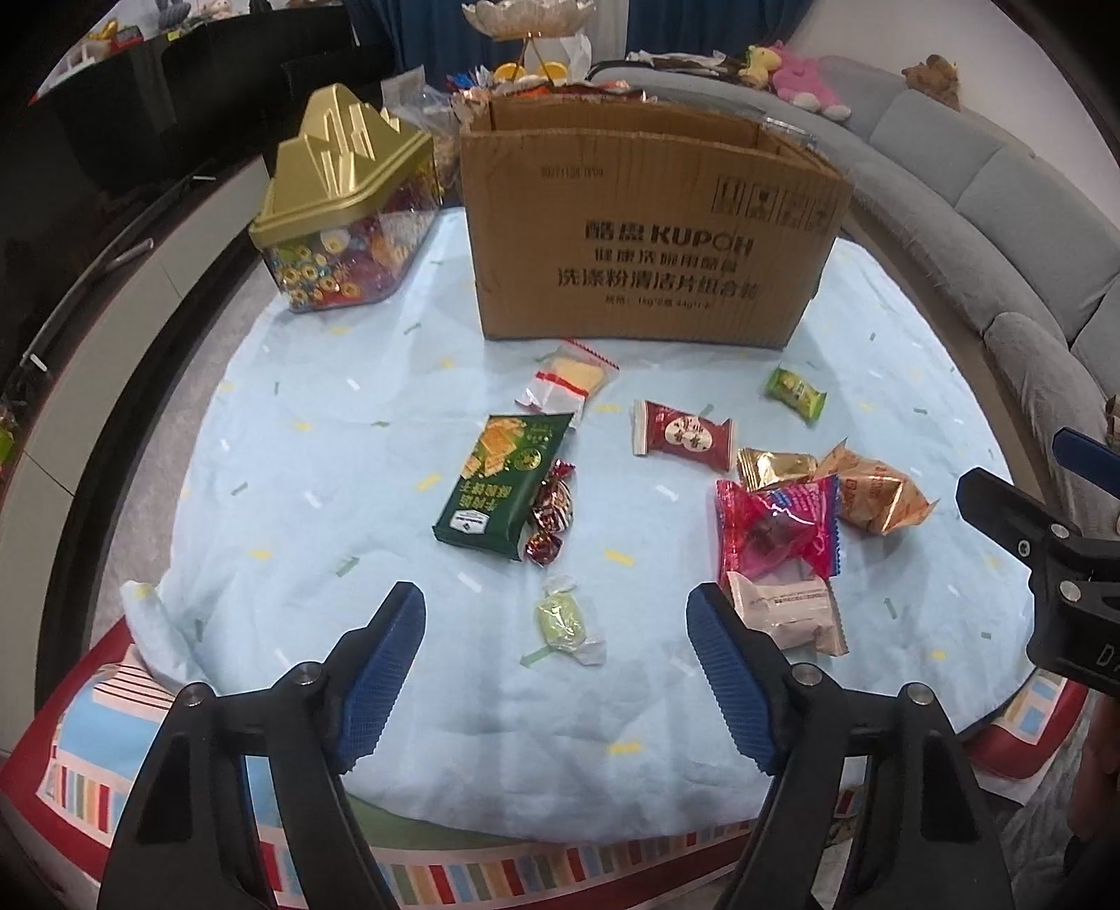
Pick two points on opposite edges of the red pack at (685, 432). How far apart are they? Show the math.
Physical span ≈ 2.5 cm
Opposite edges: (680, 457), (689, 413)
Apparent span = √((689 − 680)² + (457 − 413)²) = 45 px
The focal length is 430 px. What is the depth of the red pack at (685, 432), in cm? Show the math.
Distance = focal length × physical span / apparent span = 430 × 2.5 / 45 = 23.9 cm
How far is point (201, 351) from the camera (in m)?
0.950
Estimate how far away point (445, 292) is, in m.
0.328
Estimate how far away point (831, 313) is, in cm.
32.6
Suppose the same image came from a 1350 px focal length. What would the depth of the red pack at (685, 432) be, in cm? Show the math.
Distance = focal length × physical span / apparent span = 1350 × 2.5 / 45 = 75.0 cm
